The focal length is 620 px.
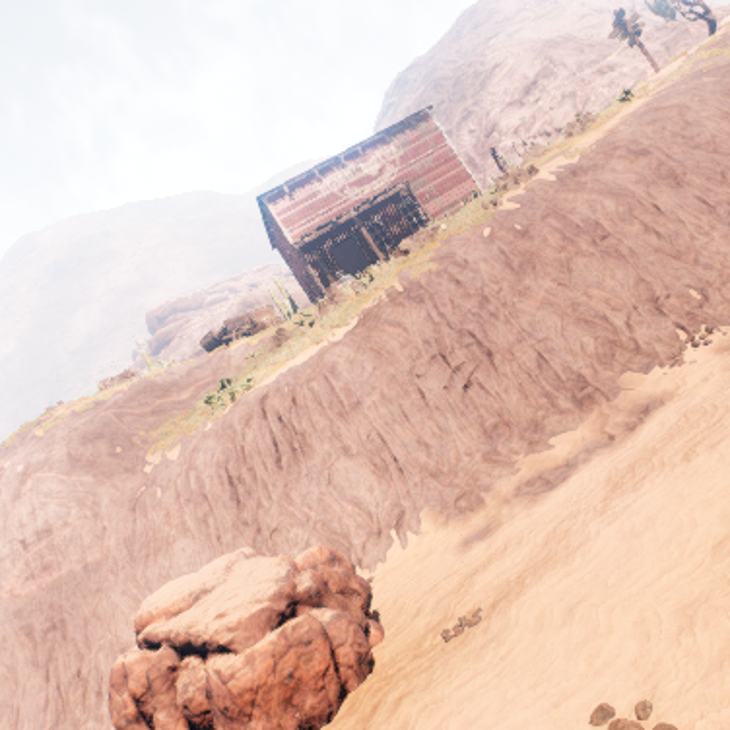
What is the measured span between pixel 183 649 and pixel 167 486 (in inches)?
328

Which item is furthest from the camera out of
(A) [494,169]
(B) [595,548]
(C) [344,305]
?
(A) [494,169]

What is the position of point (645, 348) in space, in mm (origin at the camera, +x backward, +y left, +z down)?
(-11479, -5462, -338)

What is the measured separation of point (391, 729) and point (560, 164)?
47.5 ft

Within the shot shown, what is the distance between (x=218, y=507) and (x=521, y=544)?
26.9ft

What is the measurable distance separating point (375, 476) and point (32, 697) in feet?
29.0

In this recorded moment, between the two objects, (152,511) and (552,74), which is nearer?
(152,511)

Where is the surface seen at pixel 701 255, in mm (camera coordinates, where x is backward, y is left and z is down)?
(-12011, -6997, -2286)

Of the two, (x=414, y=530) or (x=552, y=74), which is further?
(x=552, y=74)

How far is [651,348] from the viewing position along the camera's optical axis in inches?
449

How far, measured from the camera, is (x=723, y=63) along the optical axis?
52.5 feet

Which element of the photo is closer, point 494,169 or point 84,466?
point 84,466

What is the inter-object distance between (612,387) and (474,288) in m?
3.96

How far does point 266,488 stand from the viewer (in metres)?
13.9

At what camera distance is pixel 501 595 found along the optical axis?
23.3ft

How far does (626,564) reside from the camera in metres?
5.77

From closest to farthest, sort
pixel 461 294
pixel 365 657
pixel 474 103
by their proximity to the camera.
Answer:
pixel 365 657 → pixel 461 294 → pixel 474 103

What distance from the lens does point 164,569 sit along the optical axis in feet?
47.9

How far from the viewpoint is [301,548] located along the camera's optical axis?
41.7 ft

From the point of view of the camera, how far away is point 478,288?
13.8 meters

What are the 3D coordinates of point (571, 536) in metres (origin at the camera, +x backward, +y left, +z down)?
(-7.23, -2.47, 2.00)

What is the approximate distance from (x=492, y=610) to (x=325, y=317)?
1190cm

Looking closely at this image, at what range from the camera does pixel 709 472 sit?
635 centimetres
